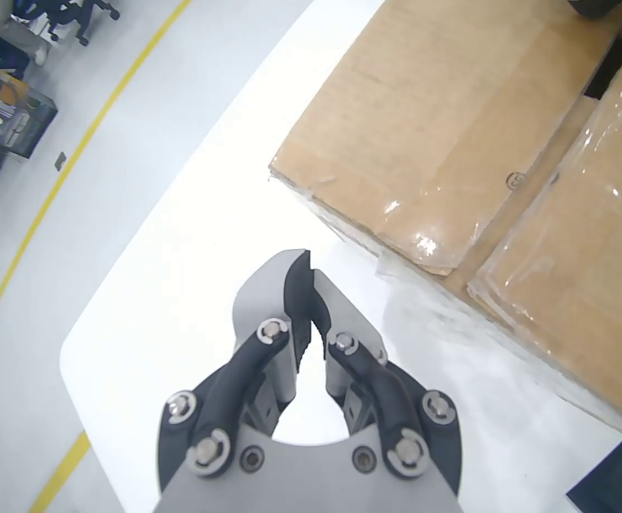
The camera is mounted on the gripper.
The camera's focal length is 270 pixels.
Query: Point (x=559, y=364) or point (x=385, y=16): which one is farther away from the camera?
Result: point (x=385, y=16)
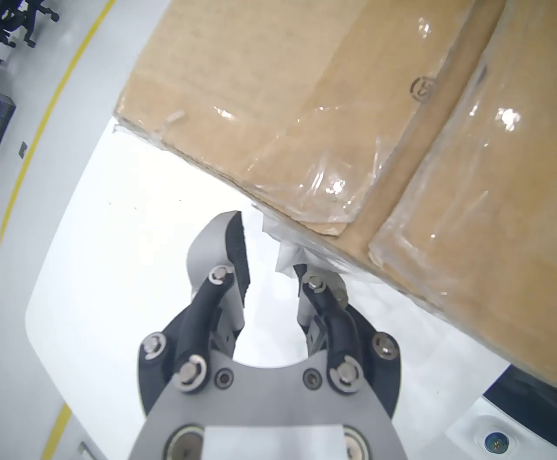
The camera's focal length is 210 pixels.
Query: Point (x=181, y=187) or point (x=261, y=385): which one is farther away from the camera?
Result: point (x=181, y=187)
